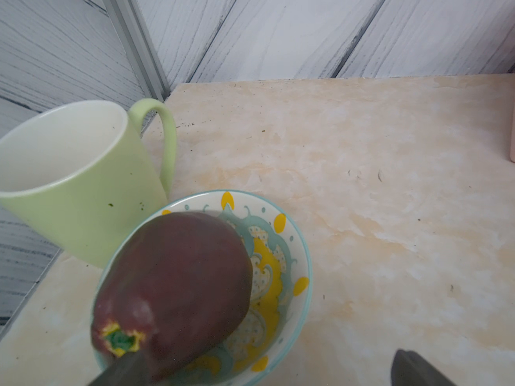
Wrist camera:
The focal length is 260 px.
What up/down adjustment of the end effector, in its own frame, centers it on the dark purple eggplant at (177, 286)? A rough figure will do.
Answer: 1 centimeter up
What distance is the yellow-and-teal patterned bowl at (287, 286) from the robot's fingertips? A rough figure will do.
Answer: about 6 centimeters
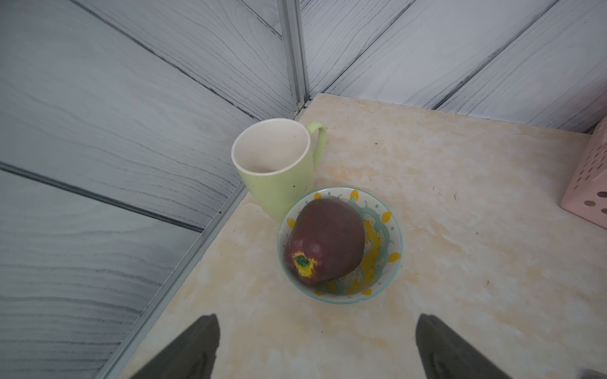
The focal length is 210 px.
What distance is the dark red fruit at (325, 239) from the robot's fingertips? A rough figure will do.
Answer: about 8 centimeters
